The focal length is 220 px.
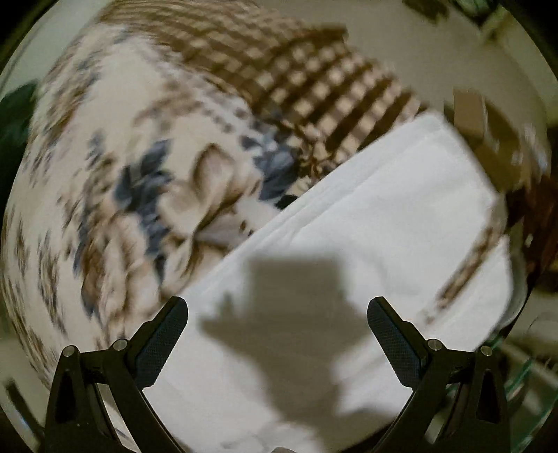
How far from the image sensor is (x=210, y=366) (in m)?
0.226

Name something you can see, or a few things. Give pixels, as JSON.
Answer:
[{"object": "pants", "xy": [383, 227]}, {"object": "brown checked blanket", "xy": [296, 70]}, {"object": "cardboard box", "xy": [488, 125]}]

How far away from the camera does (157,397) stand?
23.1cm

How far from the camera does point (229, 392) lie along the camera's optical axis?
0.739 feet

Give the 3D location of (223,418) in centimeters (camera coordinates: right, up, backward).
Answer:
(-8.2, -26.8, -22.6)

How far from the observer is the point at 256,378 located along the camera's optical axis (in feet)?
0.738

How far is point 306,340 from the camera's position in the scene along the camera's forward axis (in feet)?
0.730

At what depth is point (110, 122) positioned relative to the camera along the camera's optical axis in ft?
0.726

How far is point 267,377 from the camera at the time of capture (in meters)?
0.225

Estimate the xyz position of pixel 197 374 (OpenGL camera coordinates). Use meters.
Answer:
(-0.106, -0.179, -0.225)

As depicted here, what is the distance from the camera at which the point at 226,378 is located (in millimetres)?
226
